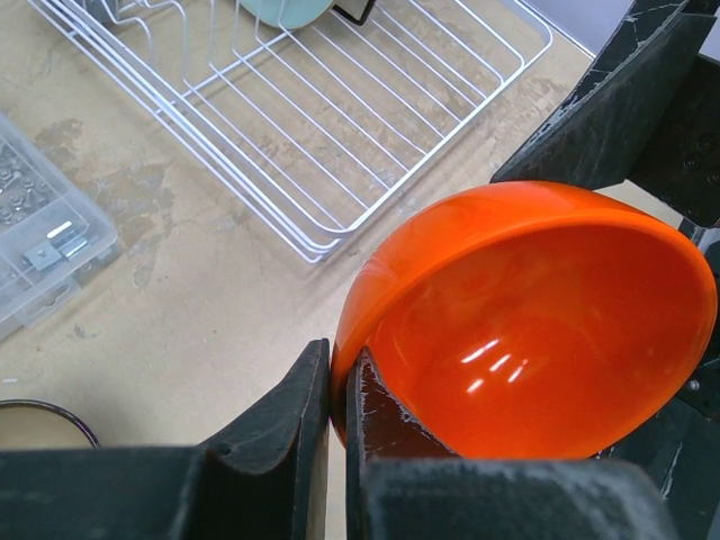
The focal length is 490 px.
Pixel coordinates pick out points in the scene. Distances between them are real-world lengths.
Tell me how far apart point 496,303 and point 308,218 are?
293 mm

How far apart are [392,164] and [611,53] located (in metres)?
0.337

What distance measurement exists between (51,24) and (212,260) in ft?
0.940

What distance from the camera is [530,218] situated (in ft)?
0.348

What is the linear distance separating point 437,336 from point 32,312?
1.015 feet

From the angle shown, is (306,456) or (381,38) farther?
(381,38)

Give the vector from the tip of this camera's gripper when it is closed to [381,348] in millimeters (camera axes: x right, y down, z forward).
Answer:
(13, 1, 13)

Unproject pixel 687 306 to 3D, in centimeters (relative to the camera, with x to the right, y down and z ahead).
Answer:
(9.5, 1.1, 13.8)

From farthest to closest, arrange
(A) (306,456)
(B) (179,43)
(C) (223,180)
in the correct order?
(B) (179,43), (C) (223,180), (A) (306,456)

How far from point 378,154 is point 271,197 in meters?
0.119

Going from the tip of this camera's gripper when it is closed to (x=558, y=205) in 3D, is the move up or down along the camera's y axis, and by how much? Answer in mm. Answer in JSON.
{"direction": "up", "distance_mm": 40}

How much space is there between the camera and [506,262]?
6.52 inches

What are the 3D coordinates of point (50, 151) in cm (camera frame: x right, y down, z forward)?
(-26.5, -10.2, 41.6)

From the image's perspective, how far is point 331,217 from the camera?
1.475 feet

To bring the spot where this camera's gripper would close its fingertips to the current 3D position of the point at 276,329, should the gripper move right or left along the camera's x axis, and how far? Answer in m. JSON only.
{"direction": "left", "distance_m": 0.064}

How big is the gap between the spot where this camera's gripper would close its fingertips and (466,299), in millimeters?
51

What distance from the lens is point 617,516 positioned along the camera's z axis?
0.099 ft

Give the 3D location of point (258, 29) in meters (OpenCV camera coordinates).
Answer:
(-0.107, -0.253, 0.512)

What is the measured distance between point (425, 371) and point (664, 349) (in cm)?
7.7

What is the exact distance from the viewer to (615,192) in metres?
0.542

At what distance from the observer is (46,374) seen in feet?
1.157

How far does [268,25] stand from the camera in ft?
1.694

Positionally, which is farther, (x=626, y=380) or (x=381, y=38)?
(x=381, y=38)

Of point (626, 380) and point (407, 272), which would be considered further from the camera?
point (626, 380)

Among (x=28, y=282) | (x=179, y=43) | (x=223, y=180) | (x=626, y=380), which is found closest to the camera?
(x=626, y=380)

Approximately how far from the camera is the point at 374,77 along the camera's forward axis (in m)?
0.523

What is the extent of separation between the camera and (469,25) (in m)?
0.589
